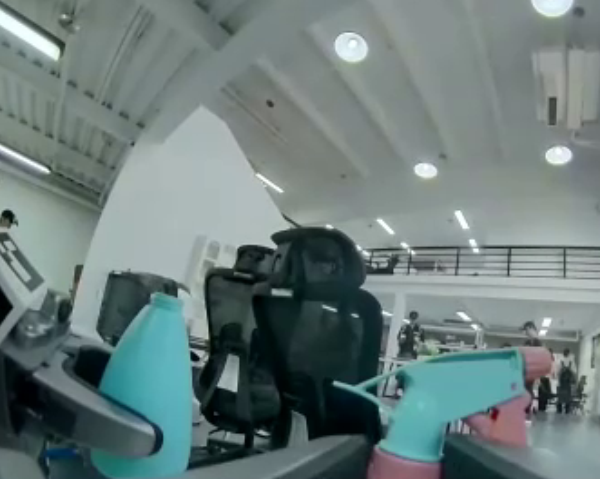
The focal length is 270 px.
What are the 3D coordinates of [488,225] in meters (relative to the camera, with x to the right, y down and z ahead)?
(3.904, -0.458, 4.932)

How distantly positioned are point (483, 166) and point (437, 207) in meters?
1.358

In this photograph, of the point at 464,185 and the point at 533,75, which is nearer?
the point at 533,75

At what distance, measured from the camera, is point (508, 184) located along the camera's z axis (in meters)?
4.677

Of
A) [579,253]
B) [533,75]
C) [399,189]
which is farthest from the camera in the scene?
[399,189]

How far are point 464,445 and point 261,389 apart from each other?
1297 millimetres

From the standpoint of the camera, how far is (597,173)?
337.0 centimetres

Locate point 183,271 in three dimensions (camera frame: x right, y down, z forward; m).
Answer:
(-1.505, 0.363, 3.676)

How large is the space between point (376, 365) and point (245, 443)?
1.195m

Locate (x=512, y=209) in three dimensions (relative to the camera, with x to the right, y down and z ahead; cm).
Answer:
(436.5, -86.3, 470.8)

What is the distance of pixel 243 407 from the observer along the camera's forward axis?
1.123m

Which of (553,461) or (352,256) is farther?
(352,256)

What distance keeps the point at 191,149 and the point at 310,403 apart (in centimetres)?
359.4

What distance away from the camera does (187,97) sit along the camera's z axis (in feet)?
7.559

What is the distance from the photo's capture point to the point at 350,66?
410.8 centimetres

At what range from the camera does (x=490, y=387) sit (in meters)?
0.084

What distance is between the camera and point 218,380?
1213 mm

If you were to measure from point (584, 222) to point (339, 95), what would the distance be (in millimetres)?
5331

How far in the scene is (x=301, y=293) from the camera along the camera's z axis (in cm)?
71.5

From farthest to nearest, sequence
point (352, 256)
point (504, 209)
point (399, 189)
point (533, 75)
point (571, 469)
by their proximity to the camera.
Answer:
point (399, 189) > point (504, 209) > point (533, 75) > point (352, 256) > point (571, 469)

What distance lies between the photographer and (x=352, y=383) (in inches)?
23.92

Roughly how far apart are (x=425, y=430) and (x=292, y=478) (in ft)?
0.186

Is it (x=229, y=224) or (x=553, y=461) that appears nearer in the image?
(x=553, y=461)
